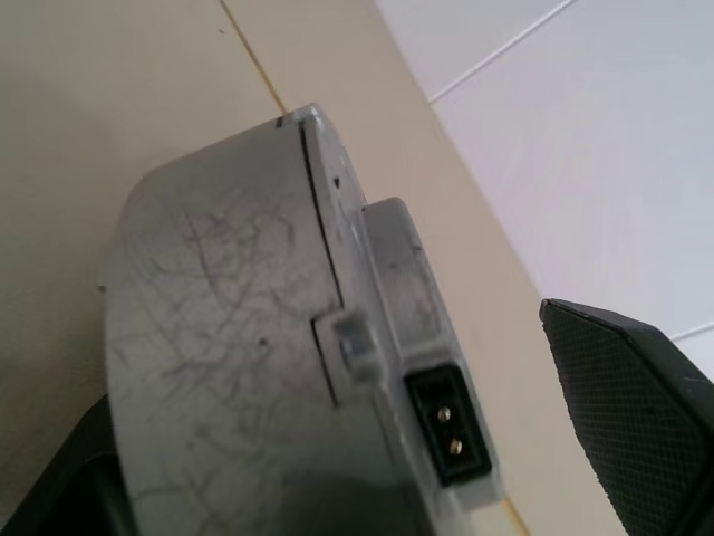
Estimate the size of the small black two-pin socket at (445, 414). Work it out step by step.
Real size: about 1.6 cm
Opposite edges: (430, 370), (469, 480)
Size in pixels = sqrt((469 - 430)^2 + (480 - 370)^2) = 117 px
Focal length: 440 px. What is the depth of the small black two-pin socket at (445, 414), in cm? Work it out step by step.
Distance from the camera = focal length * real size / size in pixels = 440 * 1.6 / 117 = 6.0 cm
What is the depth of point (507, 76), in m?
0.504
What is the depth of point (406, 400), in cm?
6.0
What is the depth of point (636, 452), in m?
0.068
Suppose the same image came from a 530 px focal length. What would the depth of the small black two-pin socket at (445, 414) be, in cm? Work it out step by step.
Distance from the camera = focal length * real size / size in pixels = 530 * 1.6 / 117 = 7.2 cm
